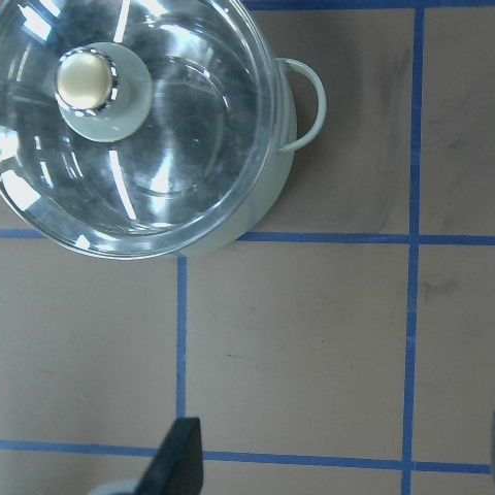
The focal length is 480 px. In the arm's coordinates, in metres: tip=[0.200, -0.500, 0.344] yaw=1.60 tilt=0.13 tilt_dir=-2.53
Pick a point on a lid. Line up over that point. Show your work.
Lid: pixel (127, 121)
Where the gripper would land: (344, 308)
Error right in the picture ≈ -0.150 m
Error up in the picture ≈ 0.153 m
Picture right, in the arm's axes = (cos(yaw), sin(yaw)) = (cos(1.60), sin(1.60)) = (-0.029, 1.000)
Picture up, in the arm's axes = (-sin(yaw), cos(yaw)) = (-1.000, -0.029)
Move = error right * picture right + error up * picture up = -0.150 * (-0.029, 1.000) + 0.153 * (-1.000, -0.029) = (-0.149, -0.154) m
Target = tip + move = (0.200, -0.500) + (-0.149, -0.154) = (0.051, -0.654) m
Distance to move = sqrt((-0.149)^2 + (-0.154)^2) = 0.214 m
Lined up before moving (within 0.02 m)? 0.214 >= 0.02, so no
